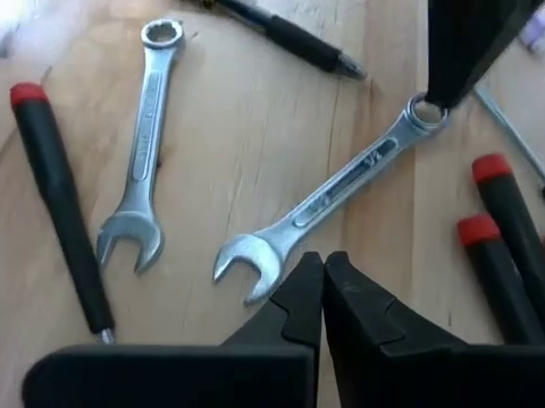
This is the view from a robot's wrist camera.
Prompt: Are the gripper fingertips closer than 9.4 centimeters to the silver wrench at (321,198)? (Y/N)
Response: Y

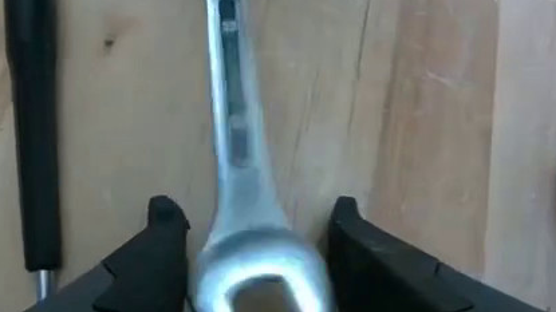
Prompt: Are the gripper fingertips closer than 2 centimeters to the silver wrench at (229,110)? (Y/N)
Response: N

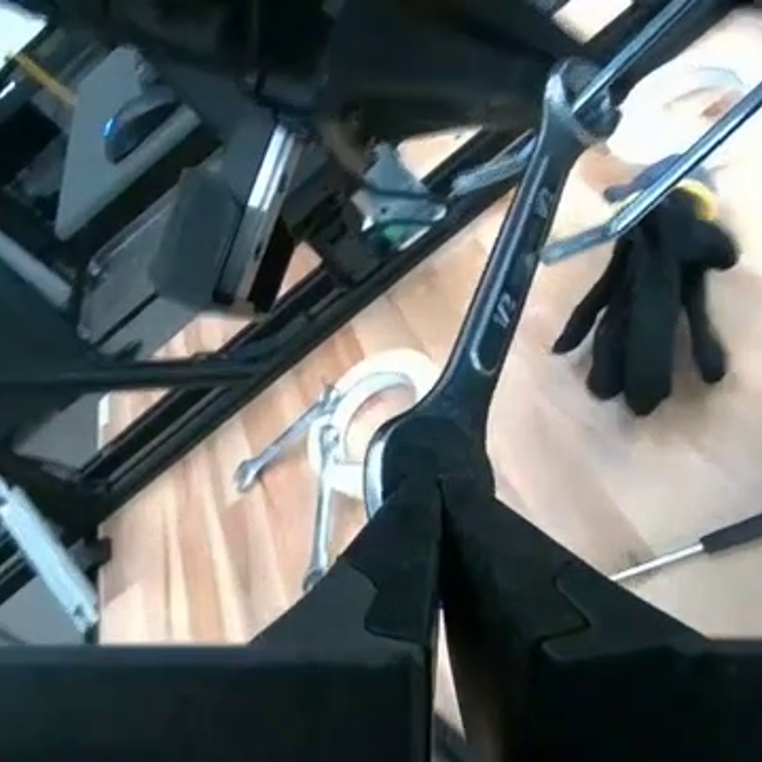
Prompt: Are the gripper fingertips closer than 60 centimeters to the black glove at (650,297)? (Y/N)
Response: Y

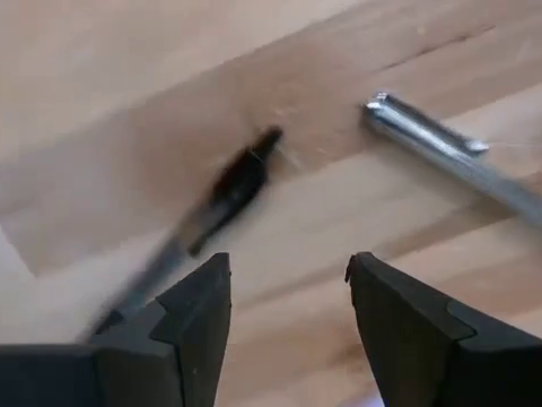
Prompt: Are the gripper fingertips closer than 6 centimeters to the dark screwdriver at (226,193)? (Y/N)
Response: Y

